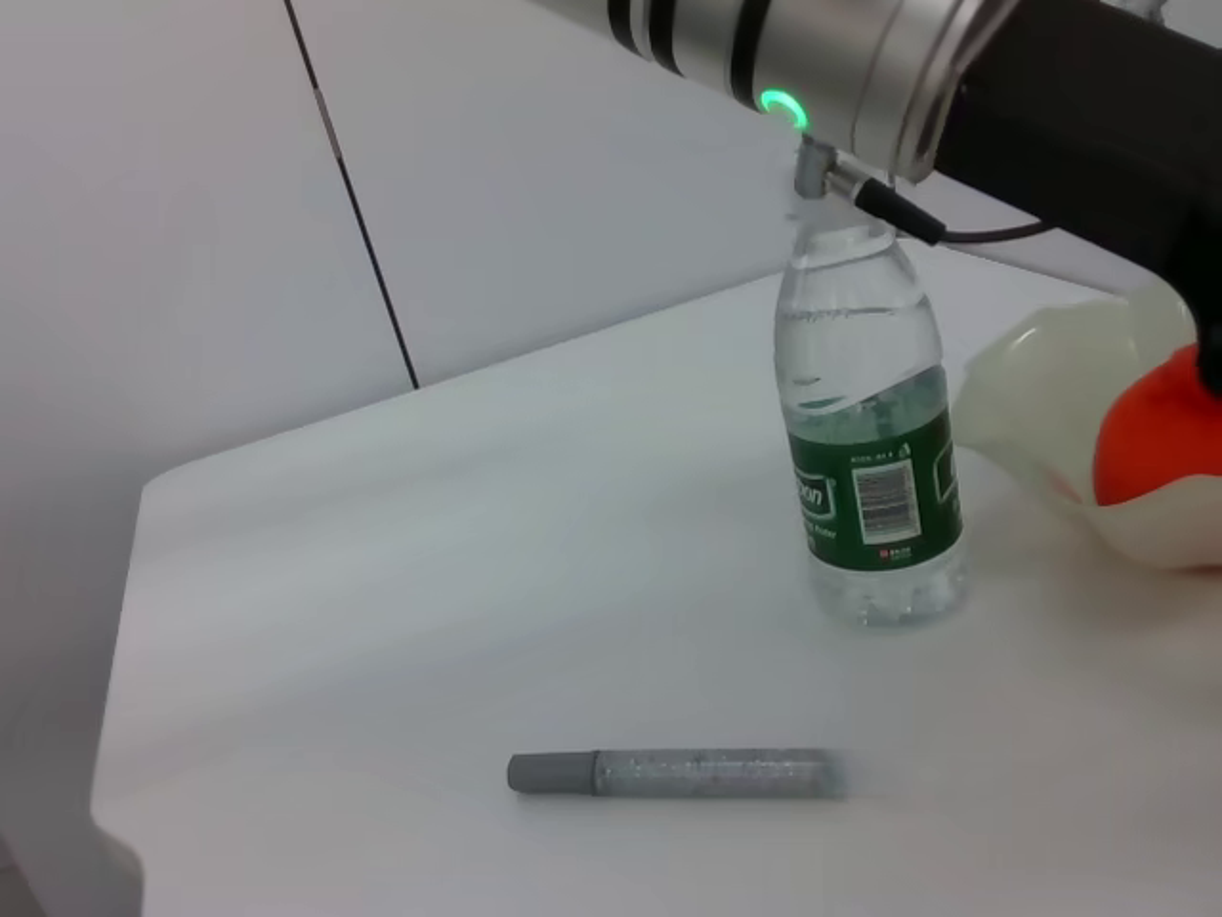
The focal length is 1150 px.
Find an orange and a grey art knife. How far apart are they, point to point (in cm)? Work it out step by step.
Orange: at (1156, 449), depth ~ 42.9 cm
Grey art knife: at (671, 772), depth ~ 37.9 cm
Gap across the image ~ 20.9 cm
Depth gap = 42.9 - 37.9 = 5.0 cm
Total distance = sqrt(gap across the image**2 + depth gap**2) = sqrt(20.9**2 + 5.0**2) = 21.5 cm
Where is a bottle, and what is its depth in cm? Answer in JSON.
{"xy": [871, 459], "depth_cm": 40.7}
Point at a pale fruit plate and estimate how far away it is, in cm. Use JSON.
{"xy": [1041, 413], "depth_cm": 51.8}
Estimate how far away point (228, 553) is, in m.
0.65
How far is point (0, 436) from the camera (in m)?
0.77
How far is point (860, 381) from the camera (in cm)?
40.0
